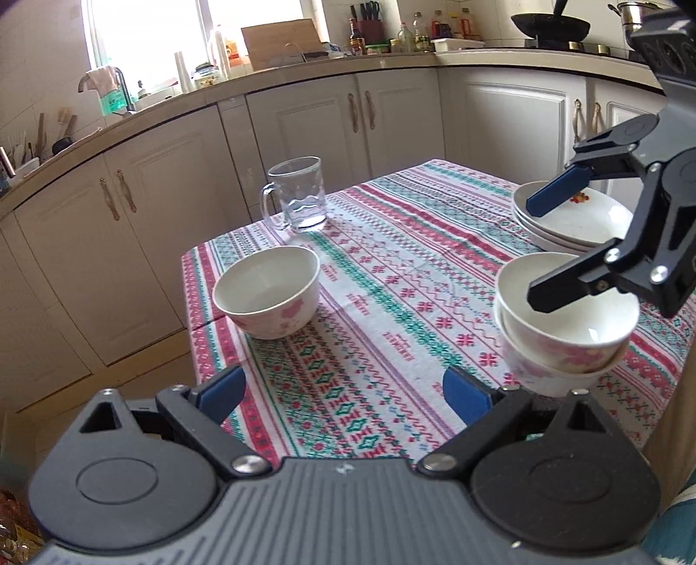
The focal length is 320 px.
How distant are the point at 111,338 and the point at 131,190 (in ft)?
1.763

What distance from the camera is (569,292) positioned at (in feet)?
0.409

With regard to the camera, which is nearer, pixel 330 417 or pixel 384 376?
pixel 330 417

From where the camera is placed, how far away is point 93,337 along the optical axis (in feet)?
2.936

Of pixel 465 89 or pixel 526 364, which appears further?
pixel 465 89

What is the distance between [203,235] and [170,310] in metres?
0.297

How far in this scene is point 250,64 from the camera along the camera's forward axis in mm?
1084

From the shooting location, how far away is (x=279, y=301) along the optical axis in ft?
1.146

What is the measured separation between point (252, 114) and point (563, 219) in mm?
873

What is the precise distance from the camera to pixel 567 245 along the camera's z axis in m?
0.279

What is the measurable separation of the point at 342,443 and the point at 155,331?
1.059 metres

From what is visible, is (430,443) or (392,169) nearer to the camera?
(430,443)

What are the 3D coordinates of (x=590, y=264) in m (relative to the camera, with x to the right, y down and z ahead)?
(0.109, -0.013, 0.113)

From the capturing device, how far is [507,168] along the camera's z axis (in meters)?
0.993

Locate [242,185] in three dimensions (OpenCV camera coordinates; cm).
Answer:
(-32.3, -33.7, 94.7)

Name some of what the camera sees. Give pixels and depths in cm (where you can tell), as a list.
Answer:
- stacked plates (570, 222): 35.2 cm
- single bowl (267, 291): 34.4 cm
- clear glass mug (299, 196)
- patterned tablecloth (391, 304): 31.9 cm

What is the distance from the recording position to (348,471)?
0.055 meters

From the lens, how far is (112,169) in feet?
2.339
